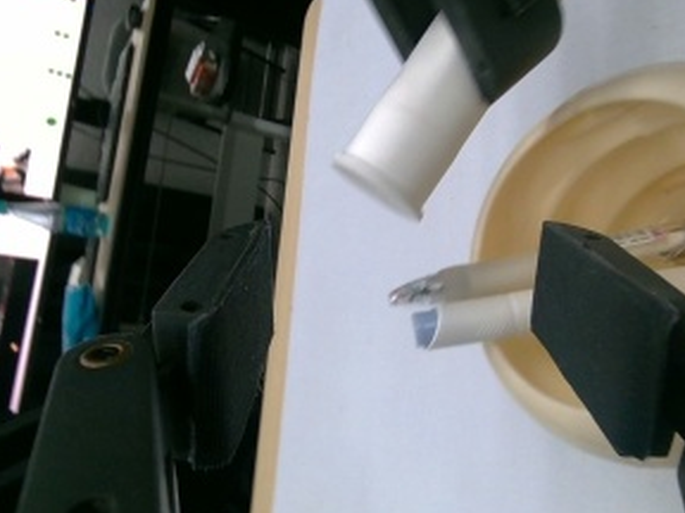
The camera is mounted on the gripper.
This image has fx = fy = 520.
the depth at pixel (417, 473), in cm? 31.7 cm
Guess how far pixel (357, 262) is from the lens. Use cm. 41.8 cm
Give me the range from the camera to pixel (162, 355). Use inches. 2.9 in
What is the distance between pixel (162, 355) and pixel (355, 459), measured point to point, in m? 0.334 m
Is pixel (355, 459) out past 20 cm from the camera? yes
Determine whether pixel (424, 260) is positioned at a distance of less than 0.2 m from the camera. no
